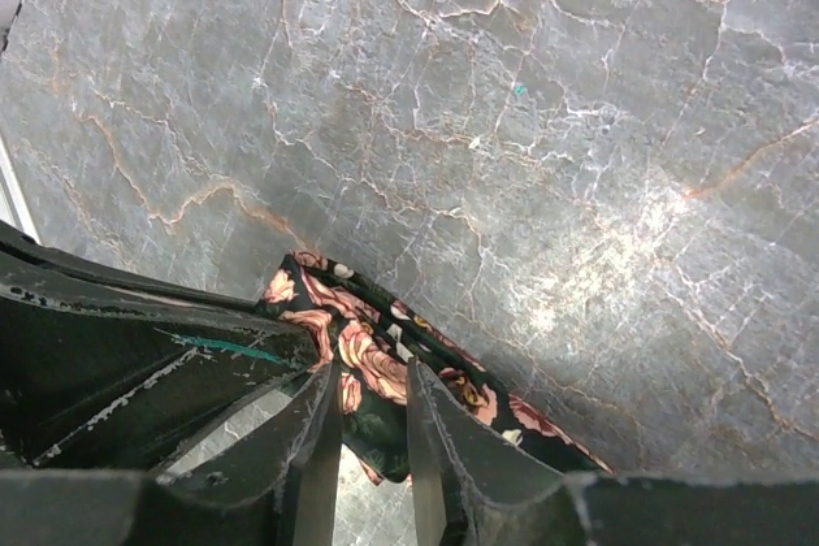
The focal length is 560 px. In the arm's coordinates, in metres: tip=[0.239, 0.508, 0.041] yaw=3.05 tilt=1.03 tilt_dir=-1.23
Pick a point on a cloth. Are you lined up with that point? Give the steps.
Cloth: pixel (368, 332)
Going straight down, the gripper lands at: (394, 371)
Error right in the picture ≈ -0.010 m
Error up in the picture ≈ 0.011 m
Picture right, in the arm's axes = (cos(yaw), sin(yaw)) = (cos(3.05), sin(3.05)) = (-0.996, 0.091)
Picture up, in the arm's axes = (-sin(yaw), cos(yaw)) = (-0.091, -0.996)
Move = error right × picture right + error up × picture up = -0.010 × (-0.996, 0.091) + 0.011 × (-0.091, -0.996) = (0.009, -0.012) m
Target = tip + move = (0.239, 0.508) + (0.009, -0.012) = (0.248, 0.496) m
Distance to move = √(0.009² + (-0.012)²) = 0.015 m
Lined up (within 0.02 m)? 0.015 < 0.02, so yes
